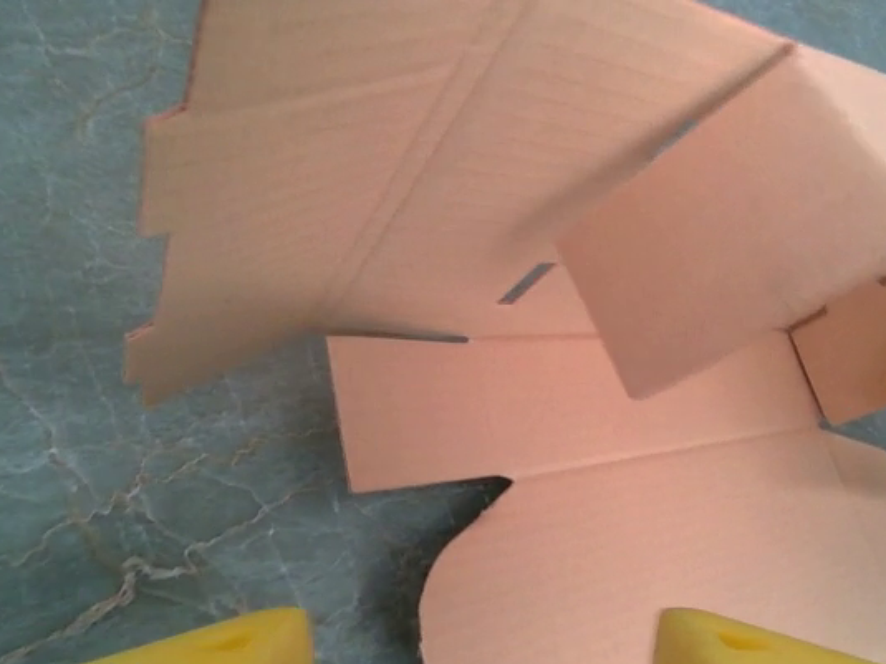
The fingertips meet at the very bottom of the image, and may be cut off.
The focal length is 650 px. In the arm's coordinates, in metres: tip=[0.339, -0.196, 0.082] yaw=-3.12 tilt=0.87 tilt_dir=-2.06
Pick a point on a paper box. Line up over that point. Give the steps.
Paper box: pixel (646, 497)
Where the gripper would land: (332, 620)
Offset right in the image ≈ 0.088 m
Offset up in the image ≈ 0.033 m
Image right, in the arm's axes = (cos(yaw), sin(yaw)) = (cos(-3.12), sin(-3.12)) = (-1.000, -0.022)
Image up, in the arm's axes = (-sin(yaw), cos(yaw)) = (0.022, -1.000)
Move = offset right × image right + offset up × image up = 0.088 × (-1.000, -0.022) + 0.033 × (0.022, -1.000) = (-0.087, -0.035) m
New position = tip + move = (0.339, -0.196) + (-0.087, -0.035) = (0.252, -0.231) m
Distance to move = √((-0.087)² + (-0.035)²) = 0.094 m
Lined up to begin with (within 0.02 m)? 0.094 ≥ 0.02, so no
